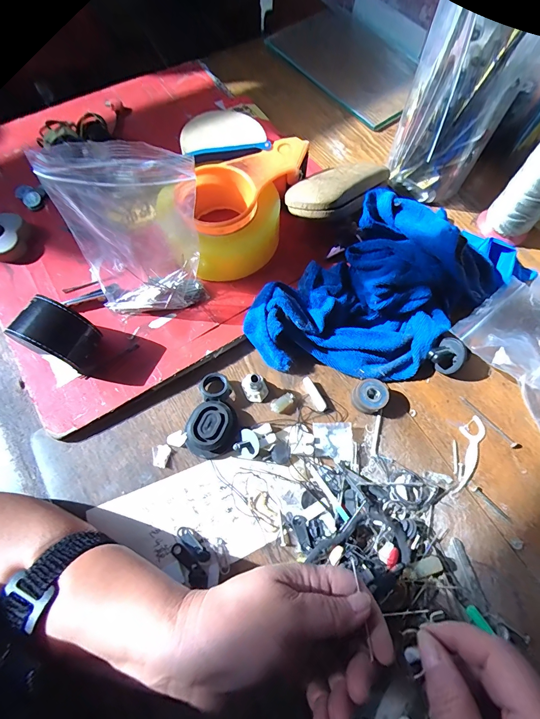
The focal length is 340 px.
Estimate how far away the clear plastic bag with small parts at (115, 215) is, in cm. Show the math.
Endpoints: (28, 162), (194, 162)
Real size: about 13.9 cm
Size in the image = 194 - 28 = 166 px
Distance from the camera = focal length * real size / size in the image = 340 * 13.9 / 166 = 28.5 cm
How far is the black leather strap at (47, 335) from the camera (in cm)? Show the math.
Endpoints: (6, 327), (92, 370)
Real size: about 8.4 cm
Size in the image = sqrt((92 - 6)^2 + (370 - 327)^2) = 96 px
Distance from the camera = focal length * real size / size in the image = 340 * 8.4 / 96 = 29.8 cm
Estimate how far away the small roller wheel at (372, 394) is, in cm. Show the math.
Endpoints: (351, 397), (389, 397)
Real size: about 3.6 cm
Size in the image = 389 - 351 = 38 px
Distance from the camera = focal length * real size / size in the image = 340 * 3.6 / 38 = 32.2 cm
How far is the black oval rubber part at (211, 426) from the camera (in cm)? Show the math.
Endpoints: (211, 400), (211, 459)
Real size: about 5.2 cm
Size in the image = 459 - 400 = 59 px
Distance from the camera = focal length * real size / size in the image = 340 * 5.2 / 59 = 30.0 cm
